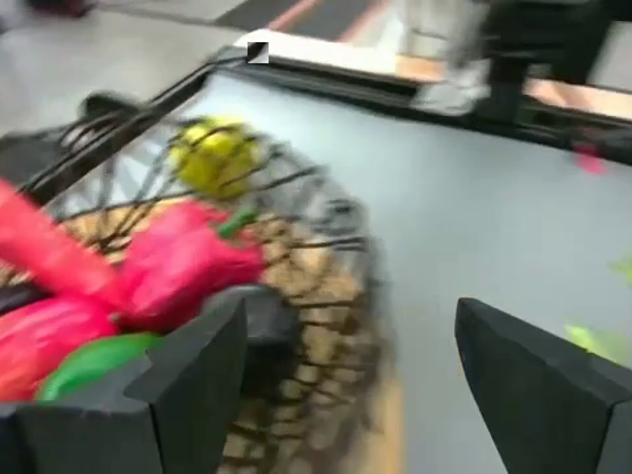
Operator: In the image from the wrist camera, what shift lines the gripper up on the round green pepper at (107, 353)?
a) left by 11 cm, down by 6 cm
b) left by 11 cm, up by 6 cm
c) right by 11 cm, down by 6 cm
d) right by 11 cm, up by 6 cm
Robot: a
Operator: Tell me the distance between the camera and the round green pepper at (107, 353).
a) 20 cm
b) 11 cm
Robot: a
